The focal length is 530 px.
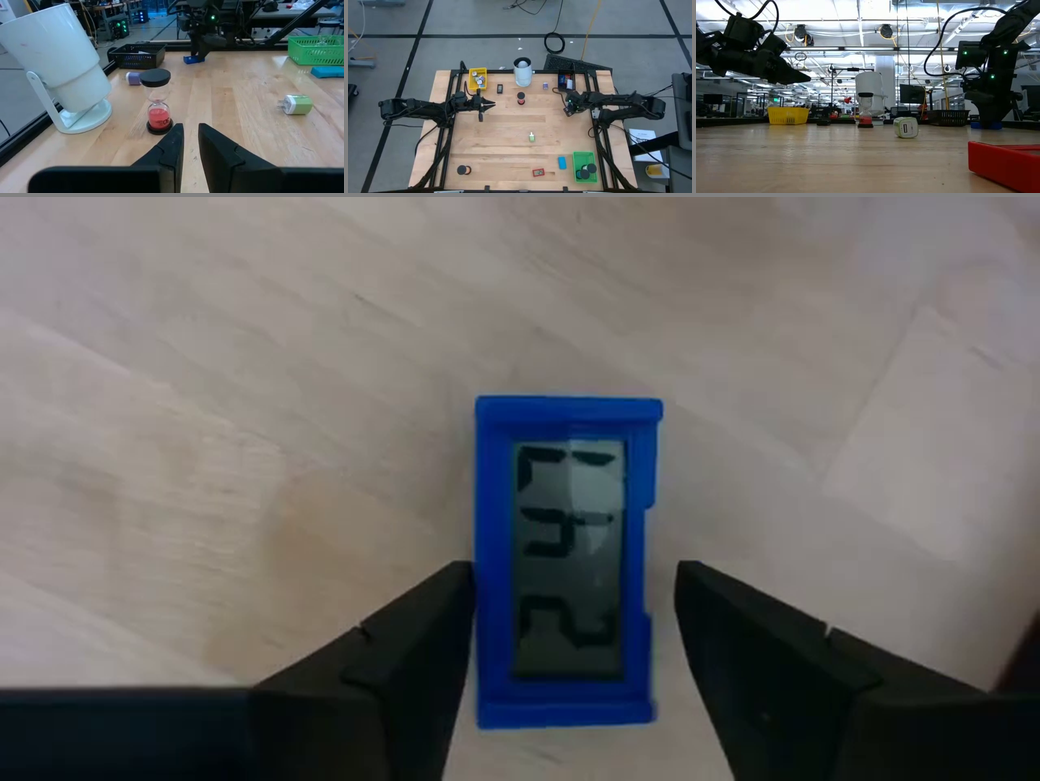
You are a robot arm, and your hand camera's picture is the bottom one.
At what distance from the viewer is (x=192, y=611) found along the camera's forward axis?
115mm

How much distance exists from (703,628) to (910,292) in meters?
0.097

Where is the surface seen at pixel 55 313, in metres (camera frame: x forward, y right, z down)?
(0.108, -0.096, -0.037)

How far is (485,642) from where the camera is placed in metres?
0.098

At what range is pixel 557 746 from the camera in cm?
12.2

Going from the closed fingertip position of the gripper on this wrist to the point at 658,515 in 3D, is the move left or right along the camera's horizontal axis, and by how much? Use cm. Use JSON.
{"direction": "right", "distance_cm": 2.1}

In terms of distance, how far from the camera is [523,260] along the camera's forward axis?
0.115 meters

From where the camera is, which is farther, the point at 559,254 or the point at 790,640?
the point at 559,254

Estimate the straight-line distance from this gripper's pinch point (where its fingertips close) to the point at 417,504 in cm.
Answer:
3.8

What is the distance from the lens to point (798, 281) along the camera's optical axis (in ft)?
0.393

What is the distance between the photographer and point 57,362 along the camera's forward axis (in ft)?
0.357

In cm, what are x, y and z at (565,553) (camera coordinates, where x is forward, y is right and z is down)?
(10.2, 0.8, 1.2)

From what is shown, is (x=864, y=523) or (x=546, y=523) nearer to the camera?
(x=546, y=523)

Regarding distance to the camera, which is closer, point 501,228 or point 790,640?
point 790,640

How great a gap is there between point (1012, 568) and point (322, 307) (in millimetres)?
173

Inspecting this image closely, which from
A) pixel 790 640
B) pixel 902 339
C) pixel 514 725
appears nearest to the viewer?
pixel 790 640

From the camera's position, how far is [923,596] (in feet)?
0.415

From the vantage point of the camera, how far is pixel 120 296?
10.9 centimetres

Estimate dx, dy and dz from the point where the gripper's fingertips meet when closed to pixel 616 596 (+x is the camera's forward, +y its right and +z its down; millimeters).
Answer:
(-5, 8, 2)

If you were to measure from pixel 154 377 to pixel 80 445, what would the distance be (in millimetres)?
21

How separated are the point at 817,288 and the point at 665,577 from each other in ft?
0.246

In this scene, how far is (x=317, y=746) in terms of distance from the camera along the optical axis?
0.044 metres

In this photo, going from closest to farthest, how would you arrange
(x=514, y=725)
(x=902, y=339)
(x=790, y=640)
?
1. (x=790, y=640)
2. (x=514, y=725)
3. (x=902, y=339)

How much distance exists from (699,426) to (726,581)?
41 millimetres

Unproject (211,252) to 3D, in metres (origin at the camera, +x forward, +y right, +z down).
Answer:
(0.110, -0.065, -0.050)

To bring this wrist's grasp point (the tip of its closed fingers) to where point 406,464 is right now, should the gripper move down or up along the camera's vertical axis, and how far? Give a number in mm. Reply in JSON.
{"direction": "up", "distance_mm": 25}
